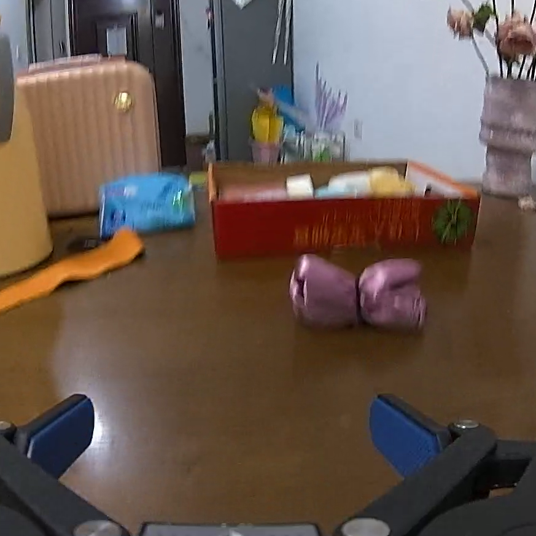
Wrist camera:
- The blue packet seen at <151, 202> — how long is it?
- 12.7cm
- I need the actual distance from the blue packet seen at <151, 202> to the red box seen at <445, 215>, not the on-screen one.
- 37.5cm
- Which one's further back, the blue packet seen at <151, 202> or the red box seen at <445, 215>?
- the blue packet
